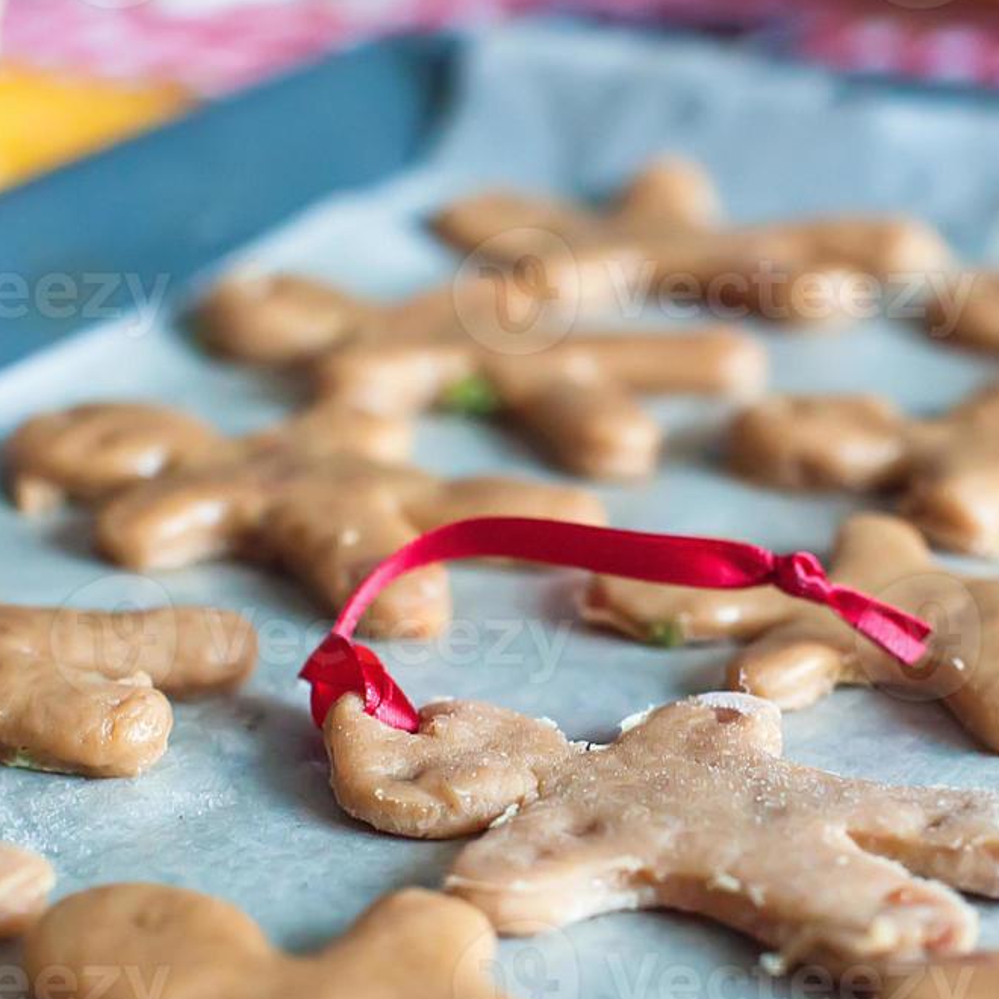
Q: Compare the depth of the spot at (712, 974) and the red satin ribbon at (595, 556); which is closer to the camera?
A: The spot at (712, 974).
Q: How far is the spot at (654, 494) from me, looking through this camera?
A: 0.450 m.
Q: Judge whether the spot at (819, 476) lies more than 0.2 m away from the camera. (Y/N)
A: Y.
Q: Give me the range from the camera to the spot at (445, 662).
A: 0.405 m.
